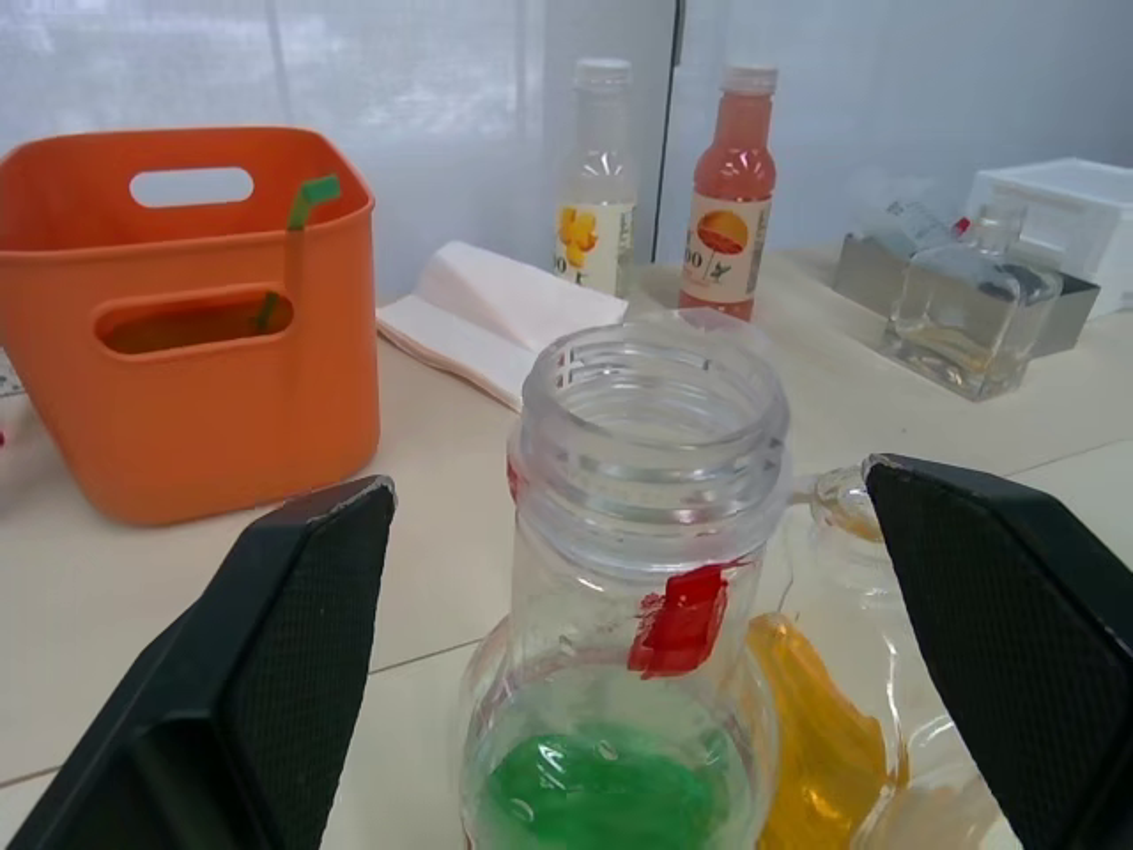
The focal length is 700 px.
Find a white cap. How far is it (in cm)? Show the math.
Location: (740, 78)
Endpoints: (724, 80), (776, 80)
Size in the image = 776 - 724 = 52 px
Physical size ≈ 3.6 cm
Depth = focal length × physical size / size in the image = 700 × 3.6 / 52 = 48.5 cm
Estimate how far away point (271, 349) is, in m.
0.32
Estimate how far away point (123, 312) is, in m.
0.30
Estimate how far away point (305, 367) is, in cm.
33.6
